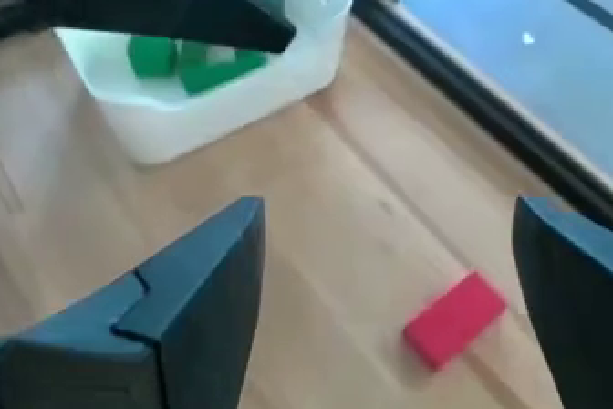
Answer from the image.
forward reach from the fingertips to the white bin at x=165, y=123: 27.7 centimetres
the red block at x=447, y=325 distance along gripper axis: 19.1 centimetres
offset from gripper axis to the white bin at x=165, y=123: 13.0 centimetres to the left, then 8.8 centimetres down
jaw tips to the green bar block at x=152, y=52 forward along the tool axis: 35.5 centimetres
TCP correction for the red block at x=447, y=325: 5.3 centimetres to the right, then 18.4 centimetres down
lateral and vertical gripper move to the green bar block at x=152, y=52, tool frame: 15.9 centimetres to the left, then 5.8 centimetres down
